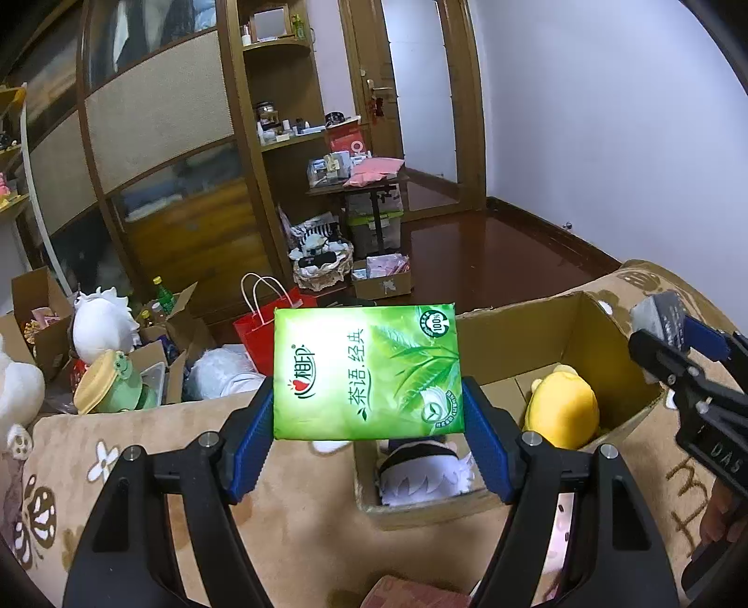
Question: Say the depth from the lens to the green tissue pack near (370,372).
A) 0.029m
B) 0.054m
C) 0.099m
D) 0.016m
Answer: C

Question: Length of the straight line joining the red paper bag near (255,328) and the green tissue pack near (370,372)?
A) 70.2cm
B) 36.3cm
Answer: A

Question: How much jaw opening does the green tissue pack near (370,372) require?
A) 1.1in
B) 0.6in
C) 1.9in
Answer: C

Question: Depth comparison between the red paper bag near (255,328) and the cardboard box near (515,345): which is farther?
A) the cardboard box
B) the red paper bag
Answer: B

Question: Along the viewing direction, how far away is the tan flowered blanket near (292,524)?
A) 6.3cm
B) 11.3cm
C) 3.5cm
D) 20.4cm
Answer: D

